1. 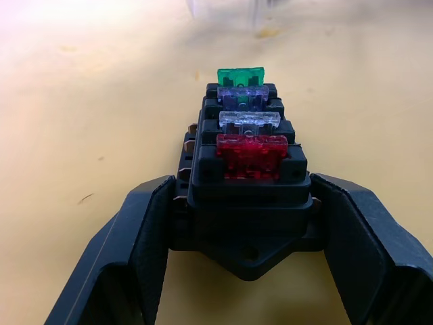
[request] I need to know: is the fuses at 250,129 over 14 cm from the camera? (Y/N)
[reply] N
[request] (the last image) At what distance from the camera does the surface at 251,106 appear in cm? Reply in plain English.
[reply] Depth: 11.1 cm.
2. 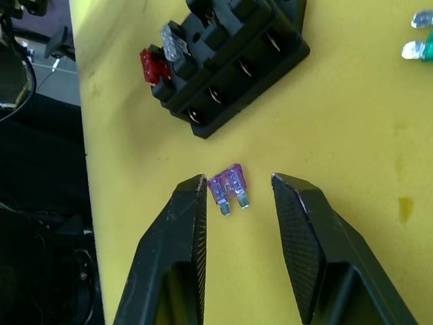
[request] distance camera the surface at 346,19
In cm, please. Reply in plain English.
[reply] Close to 10.0 cm.
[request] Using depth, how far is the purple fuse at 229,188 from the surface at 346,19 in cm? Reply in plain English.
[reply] About 8.1 cm.
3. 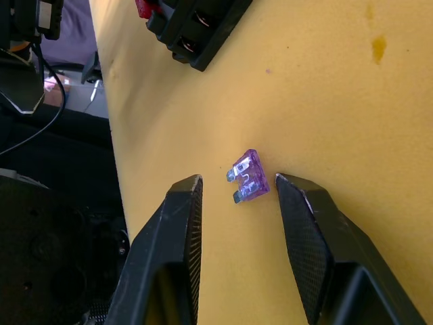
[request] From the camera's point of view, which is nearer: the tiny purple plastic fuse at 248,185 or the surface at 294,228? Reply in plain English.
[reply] The surface at 294,228 sits closer.
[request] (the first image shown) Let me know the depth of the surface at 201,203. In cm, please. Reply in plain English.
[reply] The surface at 201,203 sits about 7.8 cm away.
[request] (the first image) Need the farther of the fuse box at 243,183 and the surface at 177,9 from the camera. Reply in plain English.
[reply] The more distant is the surface at 177,9.
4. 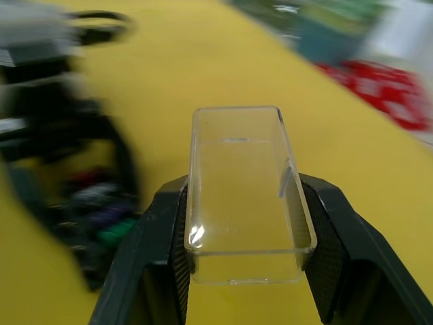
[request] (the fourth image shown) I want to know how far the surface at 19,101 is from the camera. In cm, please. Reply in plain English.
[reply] I'd say 15.9 cm.
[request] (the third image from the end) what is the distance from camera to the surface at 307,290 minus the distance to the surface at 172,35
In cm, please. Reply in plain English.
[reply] Approximately -4.7 cm.
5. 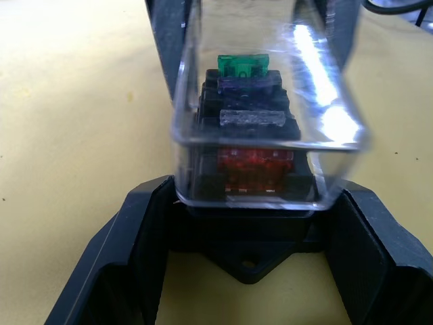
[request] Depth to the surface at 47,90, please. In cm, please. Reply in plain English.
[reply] Somewhere near 16.9 cm.
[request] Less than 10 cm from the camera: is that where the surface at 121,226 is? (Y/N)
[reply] Y
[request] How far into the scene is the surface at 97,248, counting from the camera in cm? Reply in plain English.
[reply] 6.0 cm.
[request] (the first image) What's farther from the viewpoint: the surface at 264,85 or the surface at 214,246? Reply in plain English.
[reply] The surface at 264,85 is the farther one.
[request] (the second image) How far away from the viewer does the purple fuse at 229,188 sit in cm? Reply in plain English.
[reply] 11.8 cm from the camera.
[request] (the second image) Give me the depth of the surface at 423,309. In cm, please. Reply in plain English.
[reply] Around 7.1 cm.
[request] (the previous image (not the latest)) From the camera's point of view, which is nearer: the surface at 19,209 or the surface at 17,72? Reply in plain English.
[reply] I'd say the surface at 17,72.
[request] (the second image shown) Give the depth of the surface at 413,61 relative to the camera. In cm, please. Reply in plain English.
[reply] Estimated at 8.3 cm.
